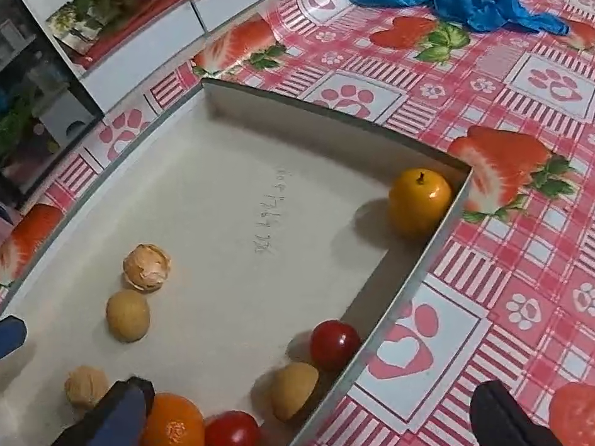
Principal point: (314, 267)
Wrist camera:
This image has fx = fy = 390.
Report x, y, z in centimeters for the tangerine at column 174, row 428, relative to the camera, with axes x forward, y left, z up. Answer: (14.7, 5.5, -6.4)
